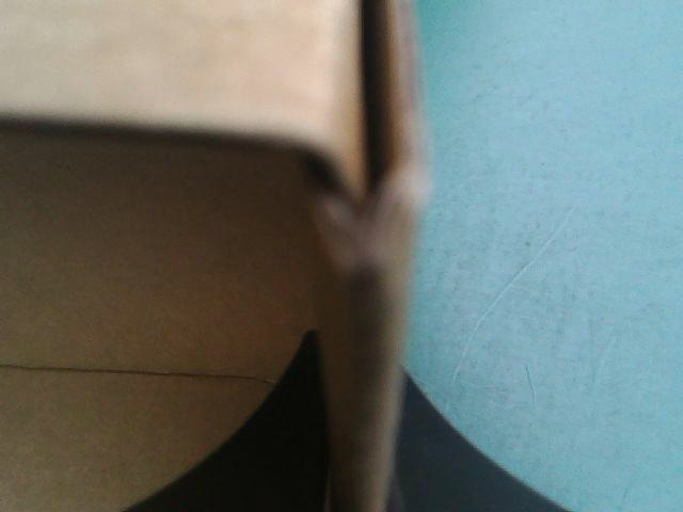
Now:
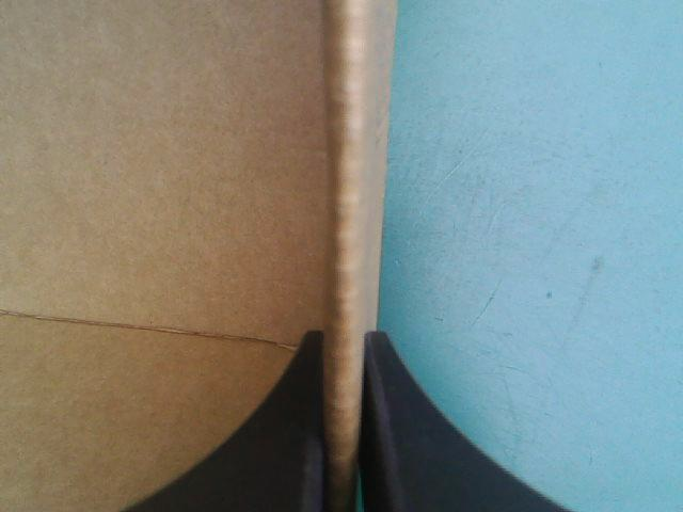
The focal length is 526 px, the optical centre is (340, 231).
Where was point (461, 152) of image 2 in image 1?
[509, 230]
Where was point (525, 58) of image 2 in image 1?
[601, 84]
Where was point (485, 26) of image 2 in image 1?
[531, 40]
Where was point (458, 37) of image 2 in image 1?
[491, 57]
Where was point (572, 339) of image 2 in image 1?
out of view
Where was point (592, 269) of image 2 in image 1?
out of view
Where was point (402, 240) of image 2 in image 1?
hidden
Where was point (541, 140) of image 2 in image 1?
[645, 211]
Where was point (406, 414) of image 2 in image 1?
on the gripper
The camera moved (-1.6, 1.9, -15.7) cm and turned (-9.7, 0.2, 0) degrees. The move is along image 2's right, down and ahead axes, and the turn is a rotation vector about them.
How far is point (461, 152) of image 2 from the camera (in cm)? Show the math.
Same point in image 1: (509, 230)
Lens distortion: small
Without the rotation = (509, 230) rotated by (9.7, -0.2, 0) degrees = (509, 140)
Shift in x = 509 - 461 = 48 px
Pixels from centre = 509 - 340 = 169 px
Depth = (focal length × move right - pixels from centre × move ahead) / shift = (526 × (-1.6) - 169 × (-15.7)) / 48 = (-841.6 - (-2653.3)) / 48 = 1811.7 / 48 = 37.7 cm
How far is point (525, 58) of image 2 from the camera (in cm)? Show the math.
Same point in image 1: (601, 84)
Lens distortion: small
Without the rotation = (601, 84) rotated by (9.7, -0.2, 0) degrees = (616, -17)
Shift in x = 616 - 525 = 91 px
Pixels from centre = 616 - 340 = 276 px
Depth = (focal length × move right - pixels from centre × move ahead) / shift = (526 × (-1.6) - 276 × (-15.7)) / 91 = (-841.6 - (-4333.2)) / 91 = 3491.6 / 91 = 38.4 cm
